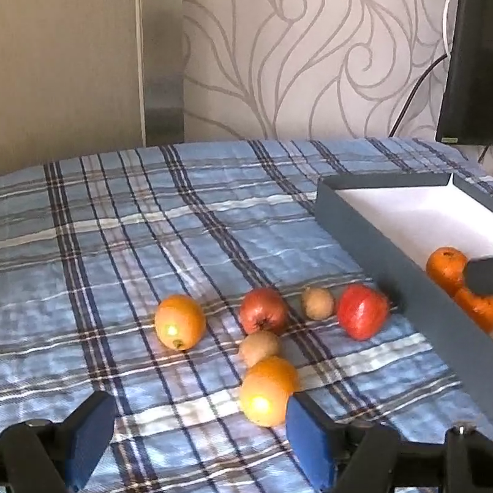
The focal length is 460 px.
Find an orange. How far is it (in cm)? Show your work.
Pixel: (271, 381)
Edges: (253, 422), (283, 358)
Size in the image = √((283 − 253)² + (422 − 358)²) = 71 px
True size ≈ 3.7 cm
Distance from the camera = focal length × true size / size in the image = 460 × 3.7 / 71 = 24.0 cm
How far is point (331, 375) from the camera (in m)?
0.26
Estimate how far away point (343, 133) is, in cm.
71.7
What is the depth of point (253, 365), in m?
0.24
